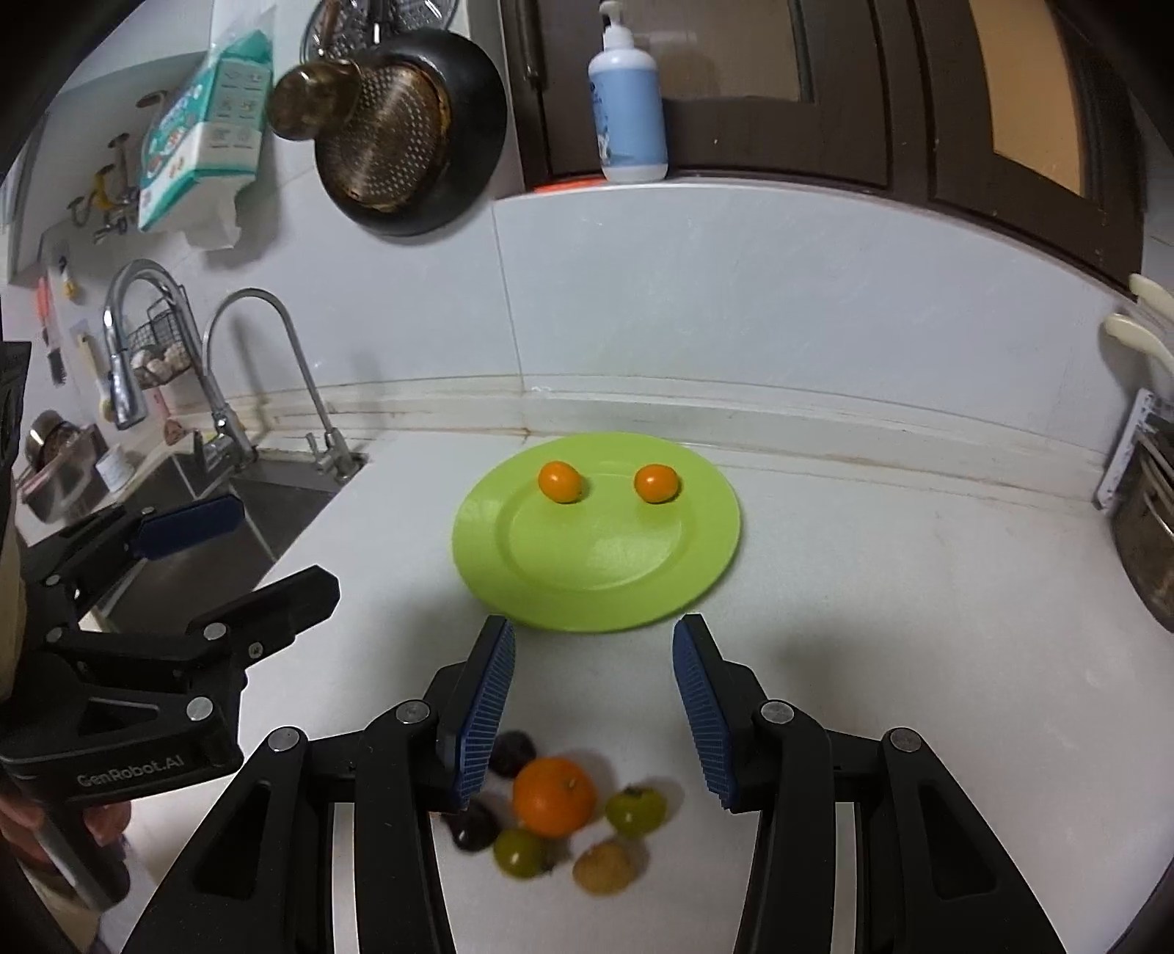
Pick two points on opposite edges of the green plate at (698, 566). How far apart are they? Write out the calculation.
Physical size ≈ 21.6 cm
Opposite edges: (450, 537), (742, 529)
Size in the image = √((742 - 450)² + (537 - 529)²) = 292 px
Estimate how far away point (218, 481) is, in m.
0.540
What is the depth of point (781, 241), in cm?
29.6
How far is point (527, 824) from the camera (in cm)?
16.9
